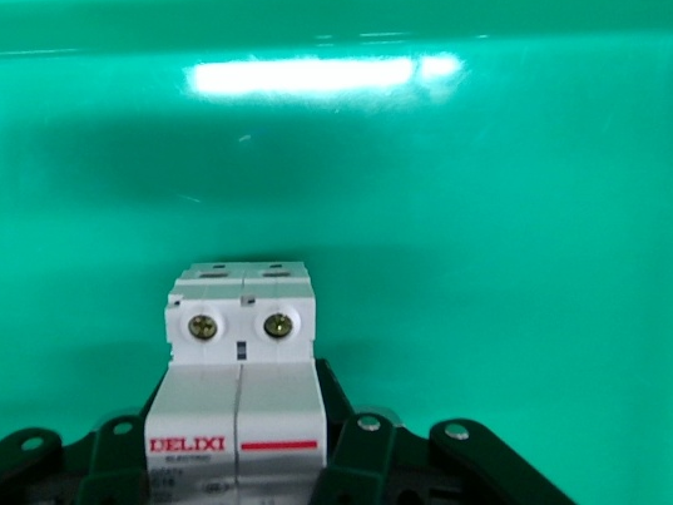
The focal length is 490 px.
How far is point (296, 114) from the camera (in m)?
0.154
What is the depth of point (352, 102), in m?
0.153
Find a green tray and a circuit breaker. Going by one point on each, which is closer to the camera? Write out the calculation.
Green tray: at (431, 113), depth ≈ 15.4 cm
Circuit breaker: at (236, 422), depth ≈ 10.2 cm
Comparison: 10.2 < 15.4
Closer to the camera: circuit breaker
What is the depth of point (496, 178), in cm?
15.9
